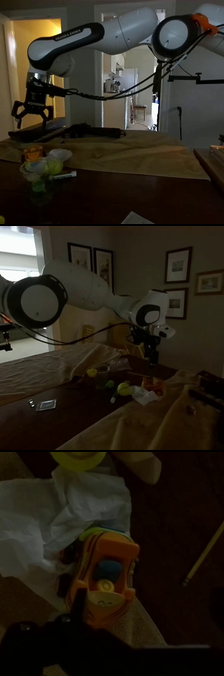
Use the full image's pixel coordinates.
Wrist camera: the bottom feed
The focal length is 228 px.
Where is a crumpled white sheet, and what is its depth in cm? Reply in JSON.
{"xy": [31, 523], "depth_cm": 24.4}
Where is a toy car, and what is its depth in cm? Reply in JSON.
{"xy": [107, 570], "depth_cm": 24.8}
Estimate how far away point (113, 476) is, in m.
0.263
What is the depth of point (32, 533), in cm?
23.9
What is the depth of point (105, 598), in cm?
24.2
